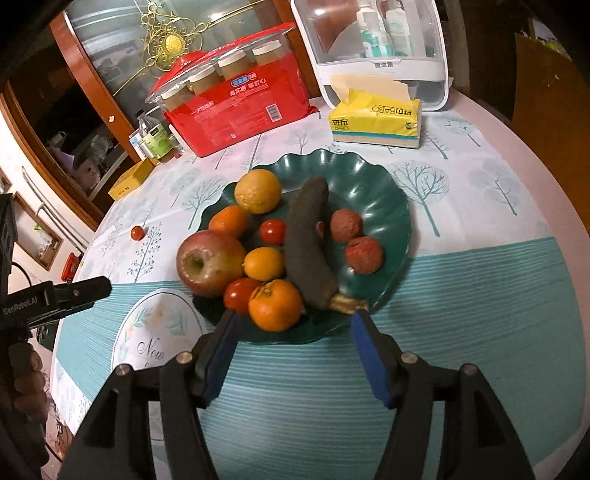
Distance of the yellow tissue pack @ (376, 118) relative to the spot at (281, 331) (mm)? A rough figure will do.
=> 290
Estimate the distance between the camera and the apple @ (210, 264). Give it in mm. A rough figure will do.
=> 181
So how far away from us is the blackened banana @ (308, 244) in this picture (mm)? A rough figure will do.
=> 189
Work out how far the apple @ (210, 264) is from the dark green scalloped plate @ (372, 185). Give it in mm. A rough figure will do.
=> 181
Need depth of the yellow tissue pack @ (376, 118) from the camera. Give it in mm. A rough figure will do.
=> 257
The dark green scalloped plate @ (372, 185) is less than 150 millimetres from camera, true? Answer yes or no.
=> No.
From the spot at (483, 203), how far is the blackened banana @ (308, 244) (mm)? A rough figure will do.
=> 209
